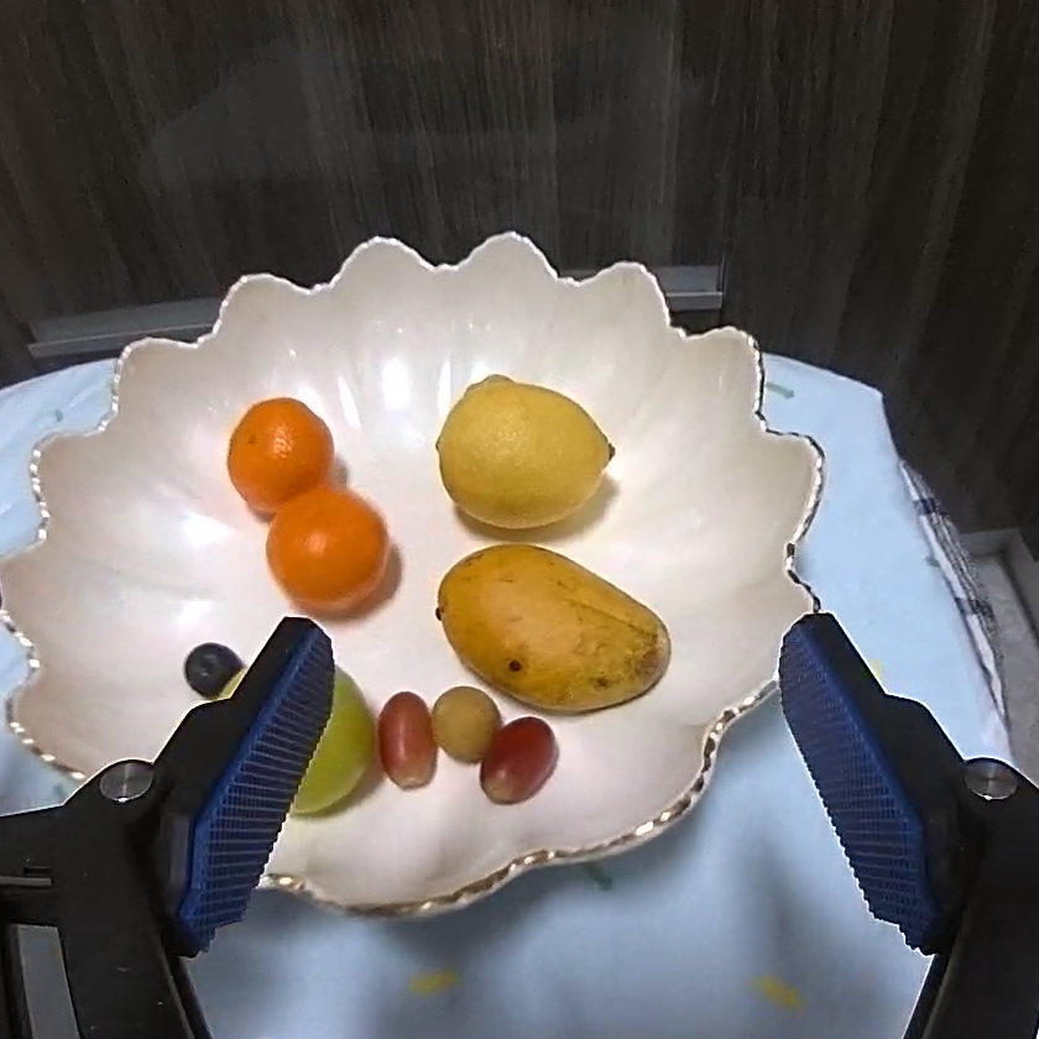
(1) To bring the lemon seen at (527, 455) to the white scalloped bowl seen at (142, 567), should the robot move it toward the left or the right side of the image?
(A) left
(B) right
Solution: A
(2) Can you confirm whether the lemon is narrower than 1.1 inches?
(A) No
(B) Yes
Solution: A
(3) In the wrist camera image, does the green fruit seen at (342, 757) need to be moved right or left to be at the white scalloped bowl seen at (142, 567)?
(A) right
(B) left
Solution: B
